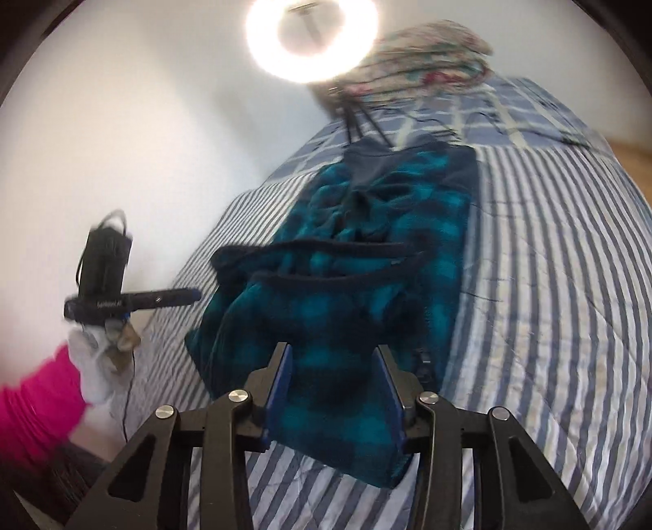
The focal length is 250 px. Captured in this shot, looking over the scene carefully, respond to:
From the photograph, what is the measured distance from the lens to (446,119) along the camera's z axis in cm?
52.3

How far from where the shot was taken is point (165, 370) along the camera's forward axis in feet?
1.20

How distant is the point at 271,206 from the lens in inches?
21.85

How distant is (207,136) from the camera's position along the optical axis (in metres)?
0.58

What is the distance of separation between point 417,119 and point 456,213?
1.815 feet

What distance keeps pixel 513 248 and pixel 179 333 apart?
0.53 metres

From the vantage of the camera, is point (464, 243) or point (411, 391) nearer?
point (411, 391)

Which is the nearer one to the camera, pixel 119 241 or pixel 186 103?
pixel 119 241

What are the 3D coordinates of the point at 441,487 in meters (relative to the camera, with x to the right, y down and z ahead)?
(0.025, 0.045, 0.039)

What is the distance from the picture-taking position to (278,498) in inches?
6.26

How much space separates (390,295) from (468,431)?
13.8cm

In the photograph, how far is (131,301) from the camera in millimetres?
244

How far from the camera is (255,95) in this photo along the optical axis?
66.6 cm

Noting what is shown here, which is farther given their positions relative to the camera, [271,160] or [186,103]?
[271,160]

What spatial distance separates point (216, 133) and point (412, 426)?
2.647 ft

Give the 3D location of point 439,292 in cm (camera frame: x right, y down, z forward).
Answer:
(9.1, 0.6, 19.4)

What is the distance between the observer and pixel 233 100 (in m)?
0.61
